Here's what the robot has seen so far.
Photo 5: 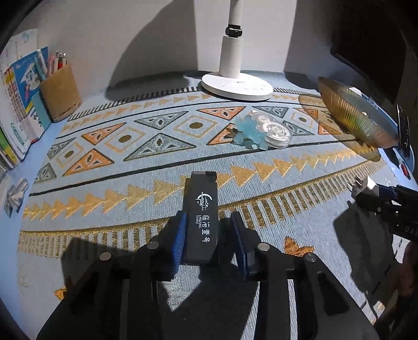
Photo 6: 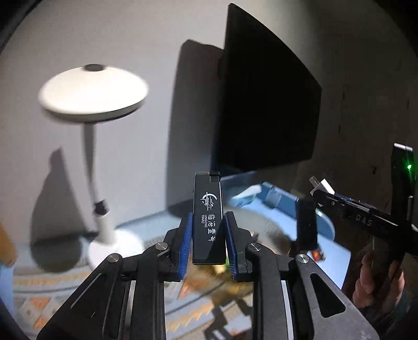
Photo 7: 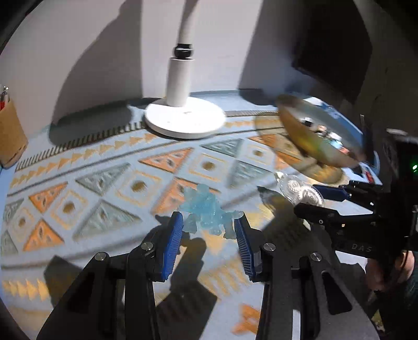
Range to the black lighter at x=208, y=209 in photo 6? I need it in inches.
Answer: It's 4.9 inches away.
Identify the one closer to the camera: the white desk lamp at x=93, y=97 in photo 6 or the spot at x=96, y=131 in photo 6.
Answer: The white desk lamp at x=93, y=97 in photo 6 is the nearer one.
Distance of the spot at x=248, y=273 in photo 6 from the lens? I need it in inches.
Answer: Looks like 2.6 inches.
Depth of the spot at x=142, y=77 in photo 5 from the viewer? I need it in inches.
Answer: It's about 12.7 inches away.
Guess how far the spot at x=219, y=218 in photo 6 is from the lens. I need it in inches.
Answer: Looks like 4.7 inches.
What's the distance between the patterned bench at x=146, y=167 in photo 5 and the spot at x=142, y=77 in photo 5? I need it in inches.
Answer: My estimate is 11.8 inches.
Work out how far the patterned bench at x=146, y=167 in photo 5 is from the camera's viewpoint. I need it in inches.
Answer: Estimated at 6.3 inches.
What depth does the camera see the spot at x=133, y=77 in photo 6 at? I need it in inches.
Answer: The spot at x=133, y=77 in photo 6 sits about 7.8 inches away.
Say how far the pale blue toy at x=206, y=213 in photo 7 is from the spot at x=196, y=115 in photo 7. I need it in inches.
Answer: Around 8.4 inches.
